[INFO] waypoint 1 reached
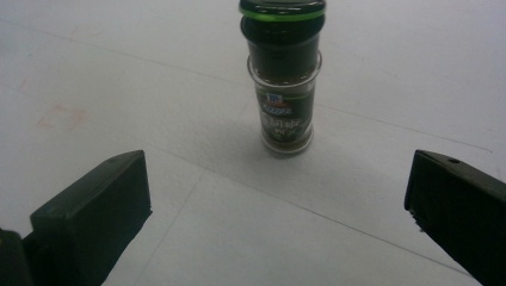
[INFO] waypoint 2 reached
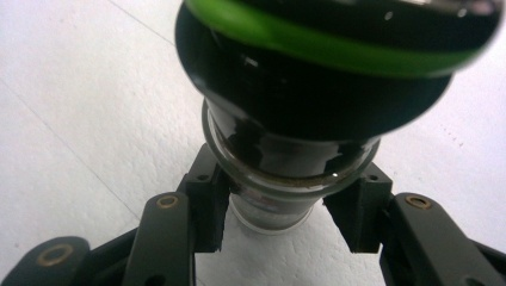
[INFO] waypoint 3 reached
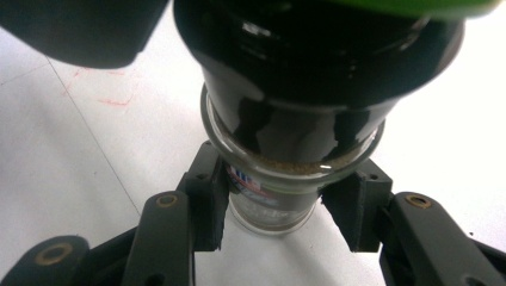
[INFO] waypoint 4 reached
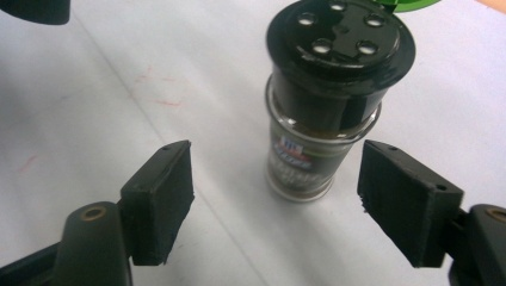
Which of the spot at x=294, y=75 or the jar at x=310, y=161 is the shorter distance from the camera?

Of the spot at x=294, y=75 and the jar at x=310, y=161, the shallower in depth is the spot at x=294, y=75.

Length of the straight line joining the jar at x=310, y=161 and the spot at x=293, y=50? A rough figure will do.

distance from the jar at x=310, y=161 to the spot at x=293, y=50 is roughly 48 mm

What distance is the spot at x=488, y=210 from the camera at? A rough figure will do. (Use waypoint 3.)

The photo places the spot at x=488, y=210 at a depth of 126 mm.

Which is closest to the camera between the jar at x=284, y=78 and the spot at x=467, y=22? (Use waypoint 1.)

Of the two, the jar at x=284, y=78 and the spot at x=467, y=22, the one nearest the camera is the jar at x=284, y=78.

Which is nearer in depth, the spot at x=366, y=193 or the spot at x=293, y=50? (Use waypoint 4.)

Between the spot at x=366, y=193 and the spot at x=293, y=50, the lens is nearest to the spot at x=293, y=50.

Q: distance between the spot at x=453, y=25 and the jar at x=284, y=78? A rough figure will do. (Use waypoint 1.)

distance from the spot at x=453, y=25 to the jar at x=284, y=78 is roughly 240 mm

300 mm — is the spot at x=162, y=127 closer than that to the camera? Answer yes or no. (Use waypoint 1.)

Yes.

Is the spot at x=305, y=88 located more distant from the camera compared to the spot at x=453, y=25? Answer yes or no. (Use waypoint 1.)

No.

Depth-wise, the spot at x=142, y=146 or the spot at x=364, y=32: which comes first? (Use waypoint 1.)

Of the two, the spot at x=142, y=146 and the spot at x=364, y=32, the one nearest the camera is the spot at x=142, y=146.

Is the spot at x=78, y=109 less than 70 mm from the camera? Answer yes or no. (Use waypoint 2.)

No.

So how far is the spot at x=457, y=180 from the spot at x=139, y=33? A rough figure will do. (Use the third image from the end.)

Measured in 3D, the distance from the spot at x=457, y=180 to the spot at x=139, y=33 is 223 mm.

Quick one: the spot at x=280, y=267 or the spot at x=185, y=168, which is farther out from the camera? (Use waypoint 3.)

Checking the spot at x=185, y=168 against the spot at x=280, y=267, the farther from the camera turns out to be the spot at x=185, y=168.

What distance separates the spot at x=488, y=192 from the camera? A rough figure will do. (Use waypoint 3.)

The camera sees the spot at x=488, y=192 at a depth of 130 mm.

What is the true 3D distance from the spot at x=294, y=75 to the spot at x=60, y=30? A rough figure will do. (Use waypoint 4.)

Measured point to point, the spot at x=294, y=75 and the spot at x=60, y=30 are 268 mm apart.

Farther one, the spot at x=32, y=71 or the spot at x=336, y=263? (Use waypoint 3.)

Of the spot at x=32, y=71 and the spot at x=336, y=263, the camera is farther from the spot at x=32, y=71.

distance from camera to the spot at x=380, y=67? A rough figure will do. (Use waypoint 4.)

The spot at x=380, y=67 appears at a camera distance of 68 mm.

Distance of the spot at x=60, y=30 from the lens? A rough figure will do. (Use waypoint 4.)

The camera sees the spot at x=60, y=30 at a depth of 238 mm.

